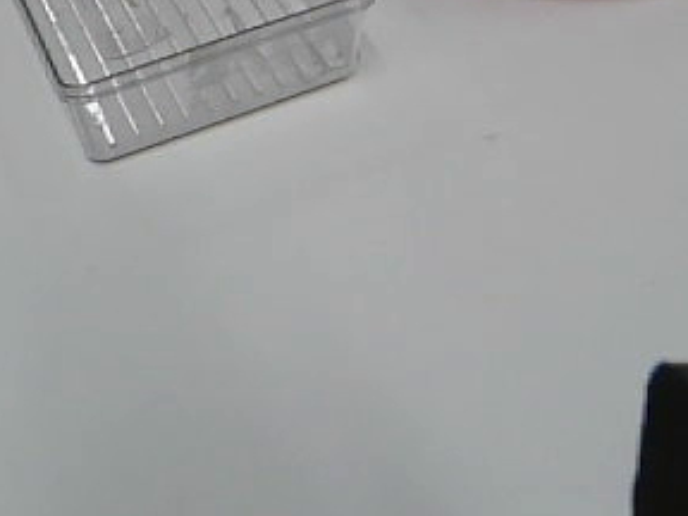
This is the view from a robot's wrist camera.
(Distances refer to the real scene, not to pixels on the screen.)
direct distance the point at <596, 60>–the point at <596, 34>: 1.7 cm.
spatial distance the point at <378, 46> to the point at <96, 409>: 20.5 cm.
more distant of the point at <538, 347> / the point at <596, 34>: The point at <596, 34>.
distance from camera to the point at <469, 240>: 44.9 cm.
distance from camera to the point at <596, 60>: 50.7 cm.
